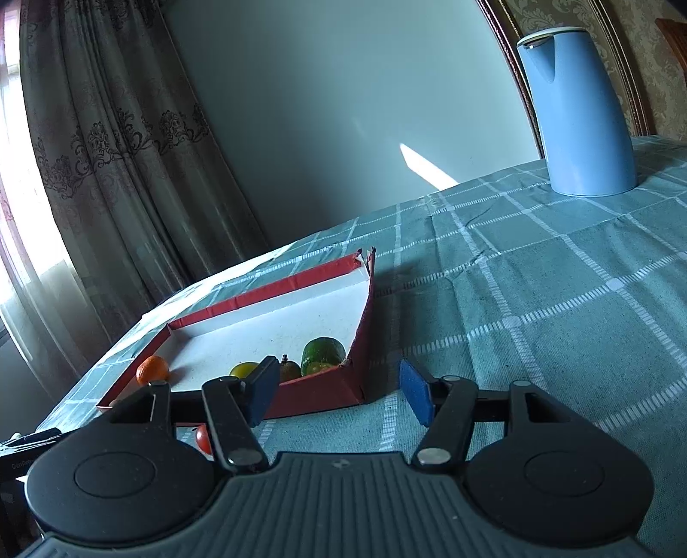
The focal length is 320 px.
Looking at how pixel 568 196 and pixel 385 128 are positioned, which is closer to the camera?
pixel 568 196

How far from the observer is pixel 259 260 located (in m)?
0.692

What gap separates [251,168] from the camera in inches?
51.98

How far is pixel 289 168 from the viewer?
1250 millimetres

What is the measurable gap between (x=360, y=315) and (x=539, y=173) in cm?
44.4

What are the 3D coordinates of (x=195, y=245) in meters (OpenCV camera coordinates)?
(-0.545, -0.153, 1.122)

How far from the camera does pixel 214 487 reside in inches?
1.83

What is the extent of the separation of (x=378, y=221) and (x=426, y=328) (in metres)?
0.374

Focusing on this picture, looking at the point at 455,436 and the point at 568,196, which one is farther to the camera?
the point at 568,196

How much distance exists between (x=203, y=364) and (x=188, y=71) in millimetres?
1512

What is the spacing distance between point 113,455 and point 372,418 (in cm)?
15.7

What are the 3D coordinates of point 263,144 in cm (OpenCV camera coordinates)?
(-31.9, -59.4, 124.0)

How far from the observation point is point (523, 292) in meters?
0.222

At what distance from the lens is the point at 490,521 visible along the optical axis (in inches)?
1.46

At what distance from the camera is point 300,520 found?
41 millimetres

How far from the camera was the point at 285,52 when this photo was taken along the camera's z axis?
998 millimetres

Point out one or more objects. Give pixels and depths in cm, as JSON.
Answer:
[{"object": "checked teal tablecloth", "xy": [536, 292], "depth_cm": 21.4}, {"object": "green fruit", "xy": [323, 355], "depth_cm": 21.7}, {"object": "blue kettle", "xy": [577, 110], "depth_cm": 27.2}]

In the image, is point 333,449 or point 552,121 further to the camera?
point 552,121
